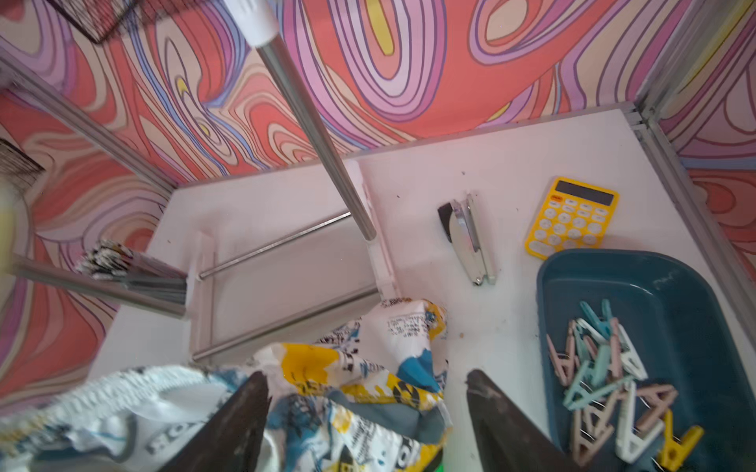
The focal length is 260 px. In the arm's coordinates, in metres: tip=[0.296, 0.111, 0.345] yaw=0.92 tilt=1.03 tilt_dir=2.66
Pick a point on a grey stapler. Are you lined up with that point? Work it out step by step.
Grey stapler: at (458, 215)
Spot straight below the gripper: (429, 402)
Gap right in the image ~ 0.082 m
Gap up in the image ~ 0.267 m
Image right, in the arm's axes = (cos(yaw), sin(yaw)) = (cos(0.92), sin(0.92)) = (0.606, 0.796)
Image up, in the arm's axes = (-sin(yaw), cos(yaw)) = (-0.796, 0.606)
Move = gap right * image right + gap up * image up = 0.082 * (0.606, 0.796) + 0.267 * (-0.796, 0.606) = (-0.163, 0.227) m
New position = tip + move = (0.296, 0.111) + (-0.163, 0.227) = (0.133, 0.338) m
Distance to move = sqrt((-0.163)**2 + 0.227**2) = 0.279 m
Lined up (within 0.02 m)? 0.279 >= 0.02, so no
